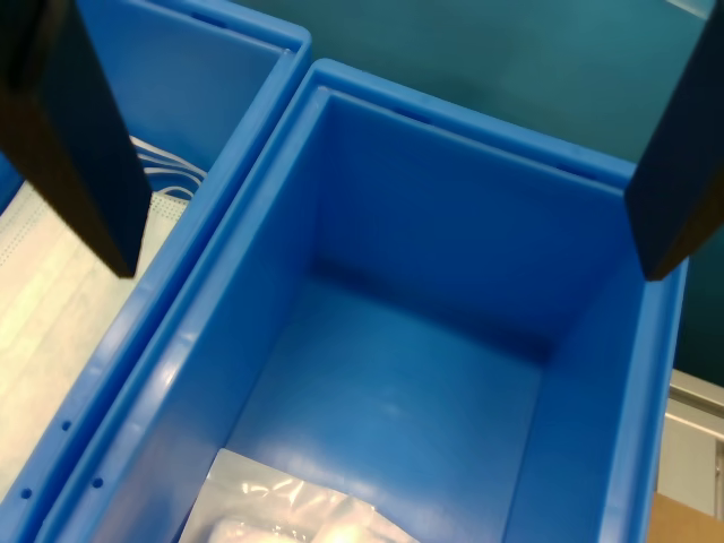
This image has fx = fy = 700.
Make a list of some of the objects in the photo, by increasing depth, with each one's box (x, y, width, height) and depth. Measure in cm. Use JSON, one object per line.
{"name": "clear plastic packet", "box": [180, 449, 235, 94], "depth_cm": 30.9}
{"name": "blue plastic bin", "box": [0, 0, 311, 542], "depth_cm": 32.5}
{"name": "white face mask", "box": [0, 182, 188, 318], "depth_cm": 33.6}
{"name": "blue plastic bin", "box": [0, 154, 23, 60], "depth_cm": 36.7}
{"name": "blue plastic bin", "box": [38, 61, 648, 482], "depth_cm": 37.7}

